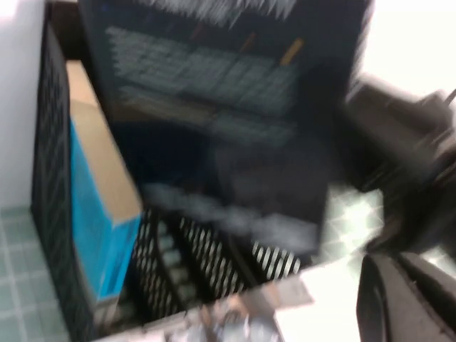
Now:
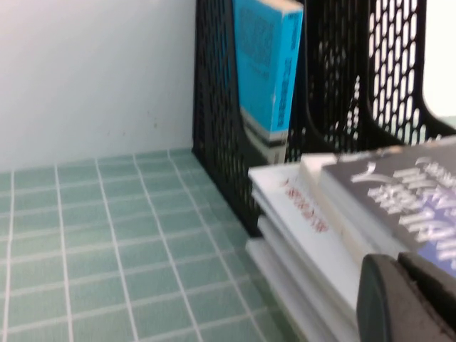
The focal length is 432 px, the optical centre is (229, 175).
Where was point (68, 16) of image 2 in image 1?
out of view
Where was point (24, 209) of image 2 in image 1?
out of view
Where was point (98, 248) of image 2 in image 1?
out of view
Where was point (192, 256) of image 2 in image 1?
out of view
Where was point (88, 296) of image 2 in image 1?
out of view
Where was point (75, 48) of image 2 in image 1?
out of view
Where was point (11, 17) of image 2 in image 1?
out of view
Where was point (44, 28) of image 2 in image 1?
out of view
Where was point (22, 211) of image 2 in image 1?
out of view
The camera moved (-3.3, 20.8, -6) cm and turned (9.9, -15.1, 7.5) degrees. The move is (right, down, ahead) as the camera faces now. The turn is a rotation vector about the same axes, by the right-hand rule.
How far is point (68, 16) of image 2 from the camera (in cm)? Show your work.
Same point in image 1: out of view, so can't triangulate
Depth by eye ≈ 50.9 cm
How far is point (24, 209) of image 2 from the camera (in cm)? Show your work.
Same point in image 1: out of view, so can't triangulate
Depth by eye ≈ 51.4 cm
